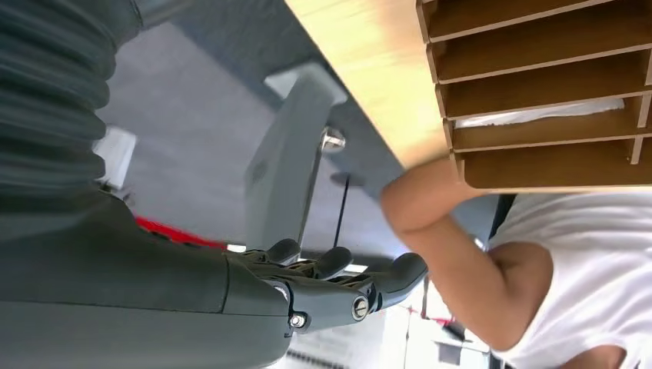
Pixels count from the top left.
**The spot at x=563, y=286 is how far from the spot at x=468, y=127?
Options: 29.9 cm | 51.5 cm | 88.6 cm | 17.4 cm**
51.5 cm

**is the spot at x=621, y=175 behind the spot at x=581, y=308 depth-wise
Options: Yes | No**
No

**If you measured from the camera, would the spot at x=446, y=184 or the spot at x=563, y=286 be closer?
Options: the spot at x=446, y=184 | the spot at x=563, y=286**
the spot at x=446, y=184

